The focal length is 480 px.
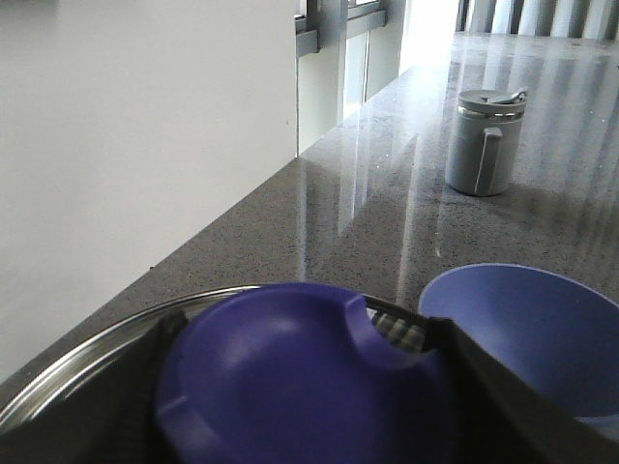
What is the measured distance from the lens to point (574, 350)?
0.348m

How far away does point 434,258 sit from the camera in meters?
0.509

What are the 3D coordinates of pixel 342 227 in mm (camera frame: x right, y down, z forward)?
(39, 18, 564)

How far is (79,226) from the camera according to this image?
0.378m

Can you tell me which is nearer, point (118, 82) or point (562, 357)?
point (562, 357)

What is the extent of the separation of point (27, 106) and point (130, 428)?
1.014 ft

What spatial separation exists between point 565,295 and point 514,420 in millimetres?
338

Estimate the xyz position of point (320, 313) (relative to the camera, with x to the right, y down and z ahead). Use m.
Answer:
(0.002, 0.022, 0.102)

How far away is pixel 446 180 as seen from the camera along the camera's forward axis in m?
0.679

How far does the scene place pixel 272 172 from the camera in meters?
0.688

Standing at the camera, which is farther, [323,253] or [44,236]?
[323,253]

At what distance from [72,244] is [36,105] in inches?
4.30

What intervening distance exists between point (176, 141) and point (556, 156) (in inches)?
24.29

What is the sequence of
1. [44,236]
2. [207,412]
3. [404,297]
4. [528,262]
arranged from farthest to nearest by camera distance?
1. [528,262]
2. [404,297]
3. [44,236]
4. [207,412]

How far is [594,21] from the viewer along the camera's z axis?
2007 mm

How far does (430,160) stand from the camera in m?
0.756

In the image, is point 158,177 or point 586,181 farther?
point 586,181

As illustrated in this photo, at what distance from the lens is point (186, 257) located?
19.44 inches

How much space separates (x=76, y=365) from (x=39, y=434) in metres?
0.139

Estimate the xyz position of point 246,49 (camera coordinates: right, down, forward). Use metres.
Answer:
(-0.074, -0.188, 0.553)

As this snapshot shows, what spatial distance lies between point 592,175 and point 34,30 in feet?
2.362

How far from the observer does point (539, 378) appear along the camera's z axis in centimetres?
36.4

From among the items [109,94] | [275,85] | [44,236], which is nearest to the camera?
[44,236]
